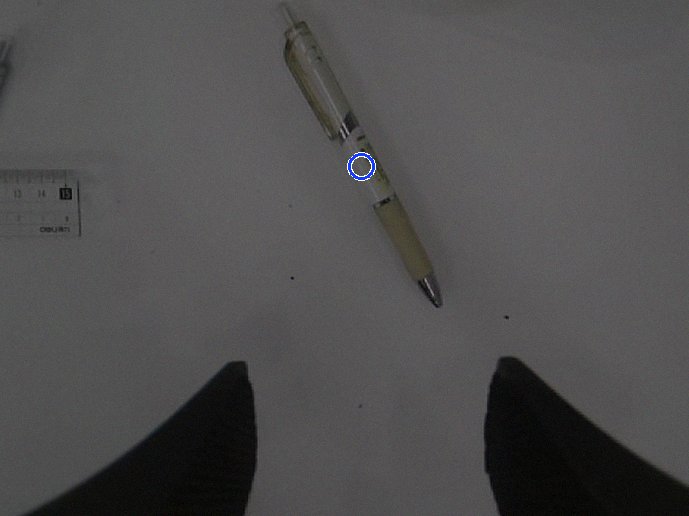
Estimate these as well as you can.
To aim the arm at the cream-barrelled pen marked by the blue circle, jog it 0.000 m to the left and 0.007 m up.
